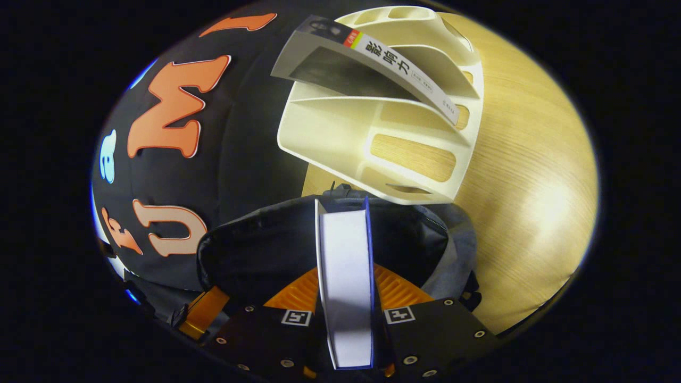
Determine whether the spot at pixel 423,140 is located at a distance greater than 12 centimetres from the camera. yes
At what distance from the camera does the spot at pixel 303,124 appear? Measure in cm. Number only. 27.1
How far is the spot at pixel 423,186 from me, looking through this camera? Measure in cm. Number only. 23.4
I want to know how far the spot at pixel 225,167 is from the camera. Measure in cm. Number only. 47.0
Which lies at the greater depth: the spot at pixel 201,181 or the spot at pixel 450,90? spot at pixel 201,181
